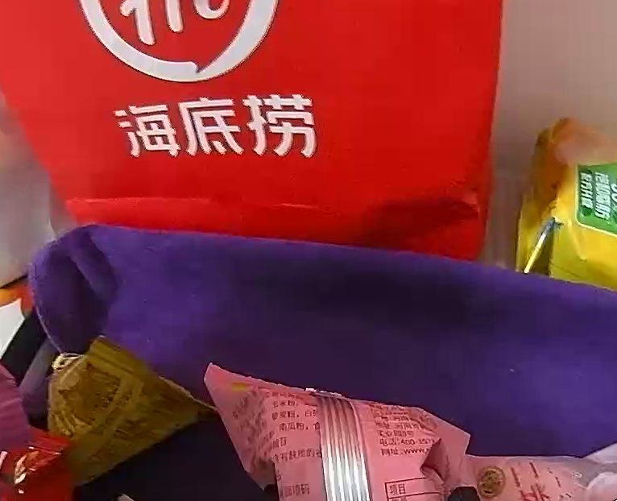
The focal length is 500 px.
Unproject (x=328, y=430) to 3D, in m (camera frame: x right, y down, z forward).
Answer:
(0.004, 0.041, 0.109)

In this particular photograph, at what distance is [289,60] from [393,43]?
0.04m

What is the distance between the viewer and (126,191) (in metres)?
0.25

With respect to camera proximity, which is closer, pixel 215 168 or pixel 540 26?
pixel 215 168

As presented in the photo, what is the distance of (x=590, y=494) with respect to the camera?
0.417 ft

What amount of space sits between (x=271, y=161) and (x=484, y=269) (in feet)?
0.32

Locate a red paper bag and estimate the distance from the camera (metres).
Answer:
[241,35], 0.169 metres

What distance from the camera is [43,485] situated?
0.15 meters

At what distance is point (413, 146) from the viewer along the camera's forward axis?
0.590 feet

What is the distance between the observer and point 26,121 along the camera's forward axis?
22.5 centimetres

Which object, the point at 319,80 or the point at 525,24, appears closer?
the point at 319,80

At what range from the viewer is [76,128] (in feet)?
0.73

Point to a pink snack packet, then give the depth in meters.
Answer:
[354,462], 0.100 meters

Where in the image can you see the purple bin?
(563,349)

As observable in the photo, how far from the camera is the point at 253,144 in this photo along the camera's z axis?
0.666 feet

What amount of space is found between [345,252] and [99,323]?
0.14m

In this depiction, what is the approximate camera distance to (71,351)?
22.4 centimetres

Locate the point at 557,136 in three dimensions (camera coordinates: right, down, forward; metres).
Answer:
(0.131, -0.069, 0.244)

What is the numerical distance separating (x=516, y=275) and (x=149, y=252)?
174 mm

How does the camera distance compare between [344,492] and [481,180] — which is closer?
[344,492]
